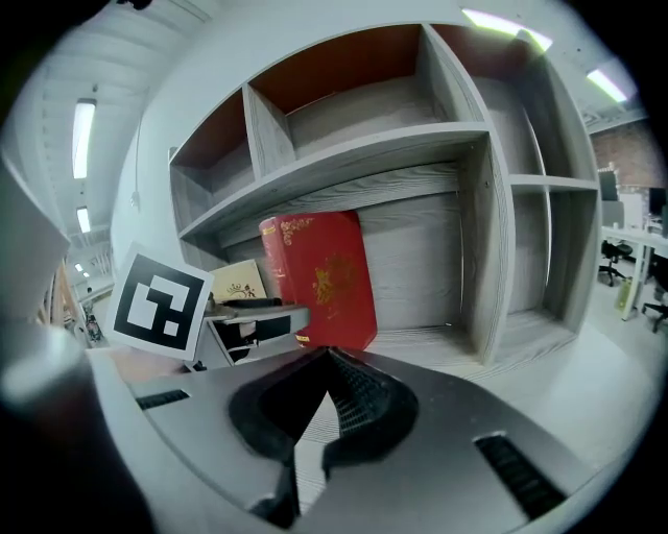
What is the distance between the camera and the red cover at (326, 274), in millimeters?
226 millimeters
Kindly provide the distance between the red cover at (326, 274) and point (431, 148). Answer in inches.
8.9 inches
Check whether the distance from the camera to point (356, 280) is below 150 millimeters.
No
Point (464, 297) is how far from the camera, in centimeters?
25.6 centimeters
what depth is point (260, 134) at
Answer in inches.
7.5 inches
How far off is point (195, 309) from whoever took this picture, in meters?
0.087 meters
